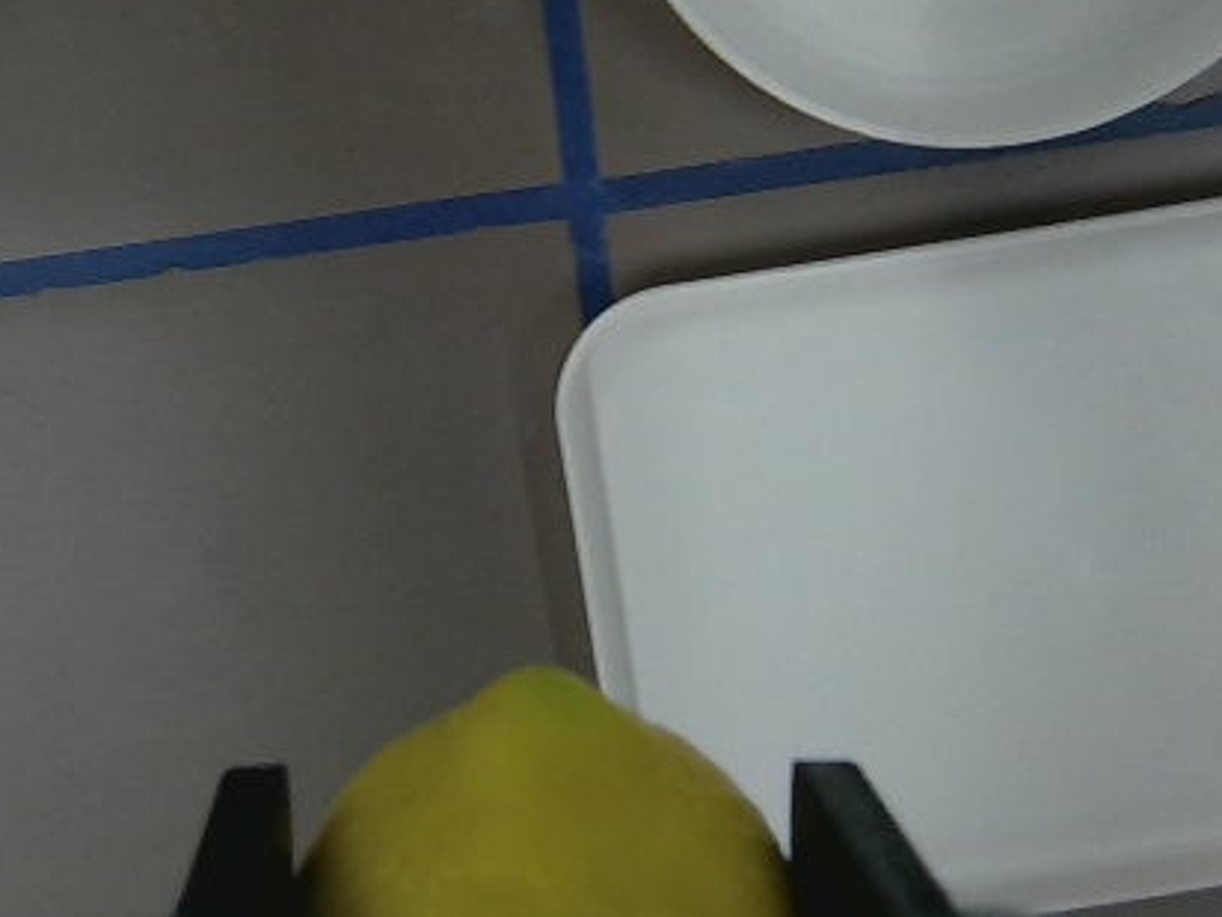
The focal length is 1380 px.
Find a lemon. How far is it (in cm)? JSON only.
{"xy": [538, 873], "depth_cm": 13.3}
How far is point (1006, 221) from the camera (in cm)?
38.3
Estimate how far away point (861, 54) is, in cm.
36.2
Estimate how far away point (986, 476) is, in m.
0.402
